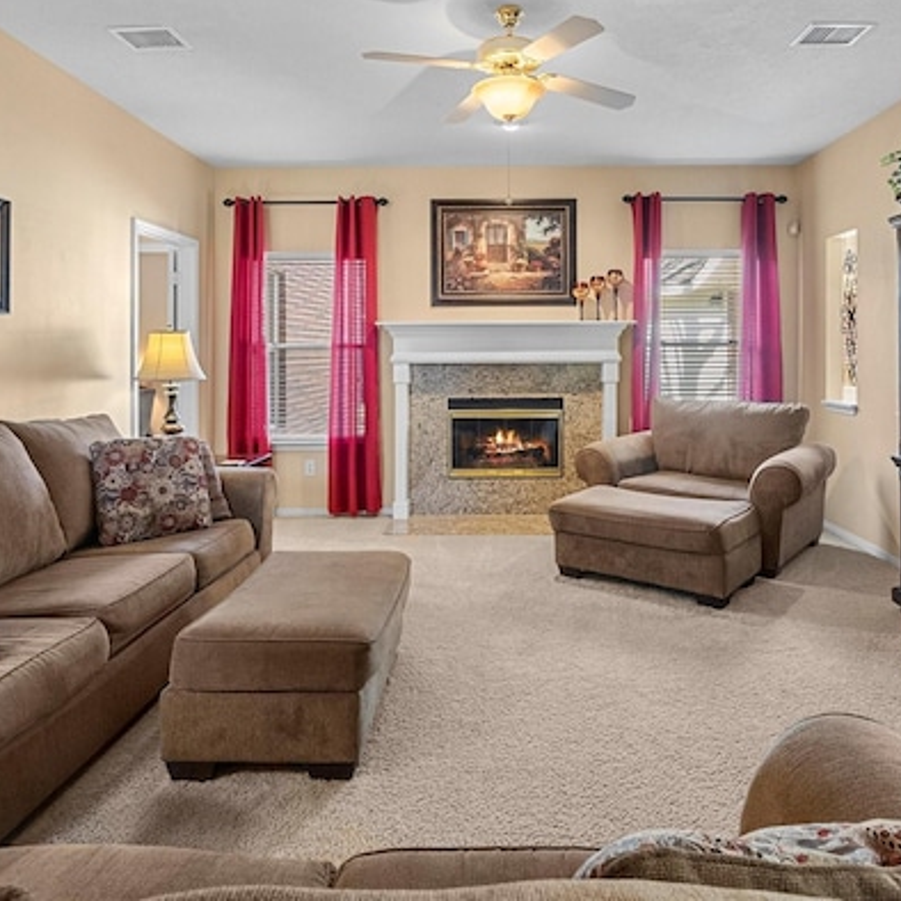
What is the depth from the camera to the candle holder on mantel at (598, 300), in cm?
585.5
